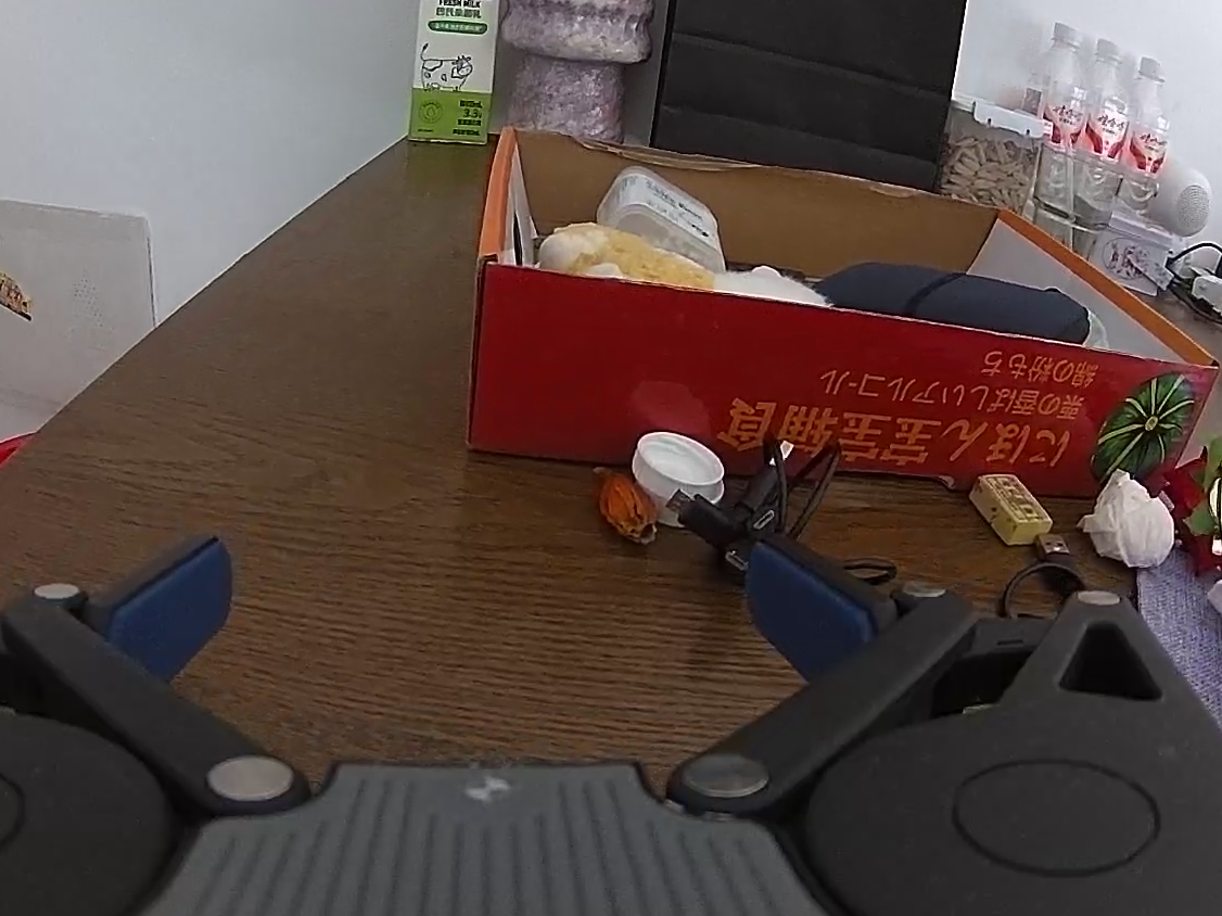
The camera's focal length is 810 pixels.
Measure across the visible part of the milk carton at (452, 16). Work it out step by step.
Actual size ~ 6.9 cm
Opposite edges: (420, 14), (497, 20)
Size in the image = sqrt((497 - 420)**2 + (20 - 14)**2) = 77 px
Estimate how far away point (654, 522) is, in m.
0.25
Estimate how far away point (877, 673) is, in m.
0.07
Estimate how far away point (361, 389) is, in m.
0.33
